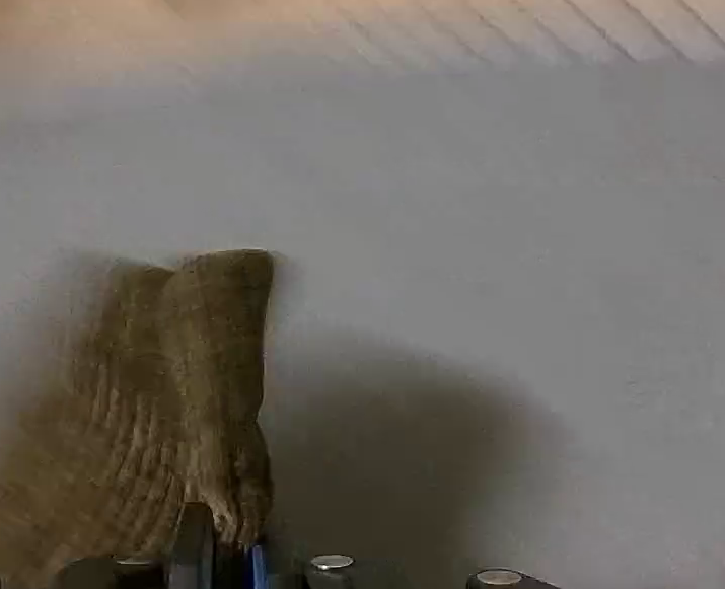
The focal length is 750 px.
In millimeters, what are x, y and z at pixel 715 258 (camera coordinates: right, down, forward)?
(119, -14, 235)

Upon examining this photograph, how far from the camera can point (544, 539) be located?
0.195 metres

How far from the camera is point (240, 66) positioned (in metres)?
0.551

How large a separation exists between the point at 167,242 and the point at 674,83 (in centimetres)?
27.4

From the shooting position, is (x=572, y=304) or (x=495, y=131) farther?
(x=495, y=131)

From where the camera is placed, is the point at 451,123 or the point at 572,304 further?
the point at 451,123

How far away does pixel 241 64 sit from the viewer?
55.1 centimetres

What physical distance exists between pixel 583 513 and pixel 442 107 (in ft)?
0.775

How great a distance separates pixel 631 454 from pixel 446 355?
0.078 metres

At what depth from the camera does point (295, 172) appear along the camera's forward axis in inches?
15.66

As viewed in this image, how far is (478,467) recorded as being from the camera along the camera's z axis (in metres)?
0.222

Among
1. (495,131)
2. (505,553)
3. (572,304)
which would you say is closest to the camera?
(505,553)

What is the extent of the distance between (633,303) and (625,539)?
0.083 meters

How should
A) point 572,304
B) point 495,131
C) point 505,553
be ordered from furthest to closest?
1. point 495,131
2. point 572,304
3. point 505,553

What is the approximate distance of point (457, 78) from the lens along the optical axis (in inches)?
15.30

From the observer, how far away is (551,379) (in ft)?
0.764

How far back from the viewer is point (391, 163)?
36.0 centimetres

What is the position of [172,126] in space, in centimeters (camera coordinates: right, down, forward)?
(-13.4, -12.3, 52.8)

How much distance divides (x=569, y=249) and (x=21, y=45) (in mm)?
932

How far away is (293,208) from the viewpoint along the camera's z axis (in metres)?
0.371

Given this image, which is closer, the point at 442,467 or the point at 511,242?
the point at 442,467

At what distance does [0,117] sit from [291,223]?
65.8cm

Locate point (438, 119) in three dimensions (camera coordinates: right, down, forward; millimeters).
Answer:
(39, -87, 370)
